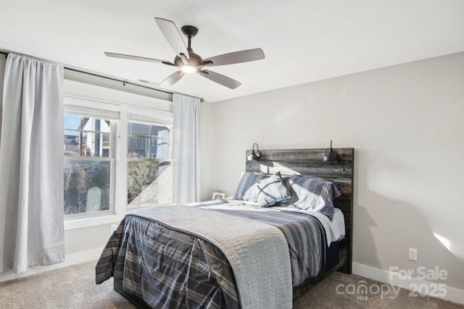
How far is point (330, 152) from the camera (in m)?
3.194
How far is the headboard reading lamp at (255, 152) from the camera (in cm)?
410.9
